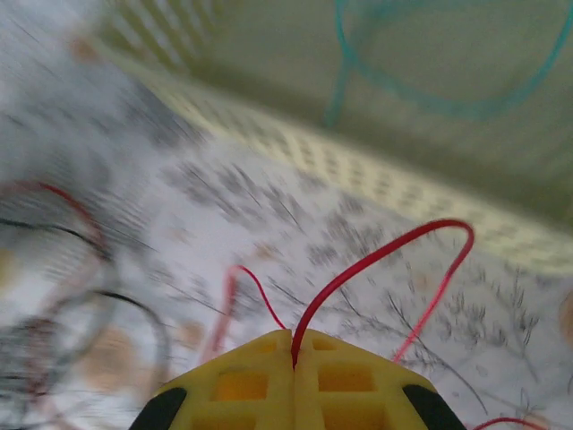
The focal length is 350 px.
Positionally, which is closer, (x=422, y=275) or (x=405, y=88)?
(x=422, y=275)

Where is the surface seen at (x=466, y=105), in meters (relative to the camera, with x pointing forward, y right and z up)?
(0.227, 0.116, 0.072)

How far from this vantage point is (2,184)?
26.6 centimetres

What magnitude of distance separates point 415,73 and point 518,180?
96mm

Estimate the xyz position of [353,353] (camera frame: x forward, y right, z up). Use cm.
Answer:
(7.6, 1.4, -3.0)

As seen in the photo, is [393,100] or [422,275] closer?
[422,275]

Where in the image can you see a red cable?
[382, 250]

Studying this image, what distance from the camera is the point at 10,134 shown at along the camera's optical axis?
276mm

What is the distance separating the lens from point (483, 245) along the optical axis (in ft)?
0.65

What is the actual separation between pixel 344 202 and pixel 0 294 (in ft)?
0.82

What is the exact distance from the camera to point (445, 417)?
0.06 m

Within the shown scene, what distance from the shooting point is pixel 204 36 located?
0.831 feet

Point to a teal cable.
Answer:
(451, 106)

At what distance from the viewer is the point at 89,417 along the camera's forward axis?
0.22 meters

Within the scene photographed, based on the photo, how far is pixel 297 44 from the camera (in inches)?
10.05

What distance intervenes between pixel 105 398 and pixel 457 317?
22.1cm

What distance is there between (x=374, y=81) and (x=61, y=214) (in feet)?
0.80

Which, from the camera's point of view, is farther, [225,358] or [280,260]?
[280,260]

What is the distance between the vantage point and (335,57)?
0.814 ft
